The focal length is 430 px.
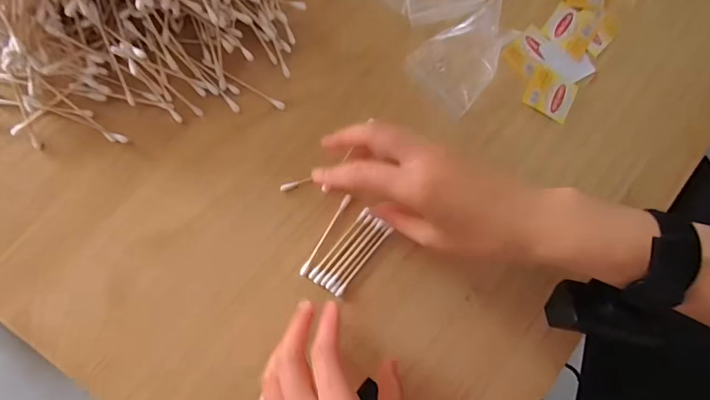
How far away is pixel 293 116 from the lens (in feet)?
1.117

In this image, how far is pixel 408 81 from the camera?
35.8 centimetres

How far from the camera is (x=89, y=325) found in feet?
1.015

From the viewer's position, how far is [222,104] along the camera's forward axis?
33.2cm

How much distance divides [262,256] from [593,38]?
1.131 feet

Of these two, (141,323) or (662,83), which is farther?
(662,83)

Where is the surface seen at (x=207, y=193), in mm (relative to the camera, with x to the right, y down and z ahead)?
(-113, -5, 325)

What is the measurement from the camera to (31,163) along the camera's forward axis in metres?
0.312

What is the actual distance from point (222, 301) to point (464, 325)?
190 mm

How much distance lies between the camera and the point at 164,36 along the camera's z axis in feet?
1.006

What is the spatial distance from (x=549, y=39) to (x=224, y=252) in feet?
1.080

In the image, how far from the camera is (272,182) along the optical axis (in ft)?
1.090

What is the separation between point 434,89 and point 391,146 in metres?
0.106

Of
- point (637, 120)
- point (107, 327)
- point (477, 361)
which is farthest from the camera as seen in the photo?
point (637, 120)

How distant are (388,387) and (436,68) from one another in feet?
0.827

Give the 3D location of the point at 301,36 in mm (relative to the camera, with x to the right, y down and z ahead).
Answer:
(-44, -133, 347)

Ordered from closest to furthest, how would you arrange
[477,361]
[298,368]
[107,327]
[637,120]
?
[298,368] → [107,327] → [477,361] → [637,120]

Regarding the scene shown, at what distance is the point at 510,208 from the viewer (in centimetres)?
26.3

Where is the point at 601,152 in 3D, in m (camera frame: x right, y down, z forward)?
(0.215, -0.041, 0.373)

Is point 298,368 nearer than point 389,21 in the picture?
Yes

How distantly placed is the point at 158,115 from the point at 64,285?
14.2 centimetres

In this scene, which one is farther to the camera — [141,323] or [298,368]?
[141,323]

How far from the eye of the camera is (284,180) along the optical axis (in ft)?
1.092
